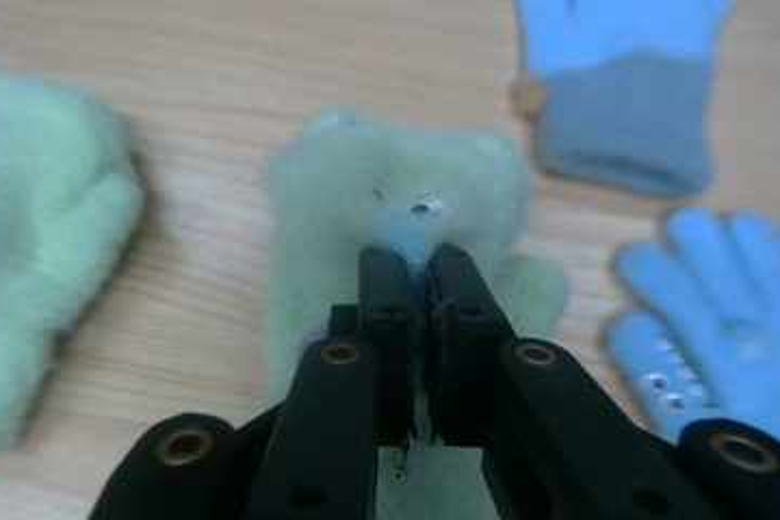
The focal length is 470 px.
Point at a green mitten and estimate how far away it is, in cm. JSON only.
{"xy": [24, 204], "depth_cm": 13.5}
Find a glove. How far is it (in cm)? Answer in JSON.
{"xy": [716, 352], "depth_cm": 14.1}
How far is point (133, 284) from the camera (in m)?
0.15
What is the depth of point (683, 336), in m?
0.14
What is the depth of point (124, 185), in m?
0.14
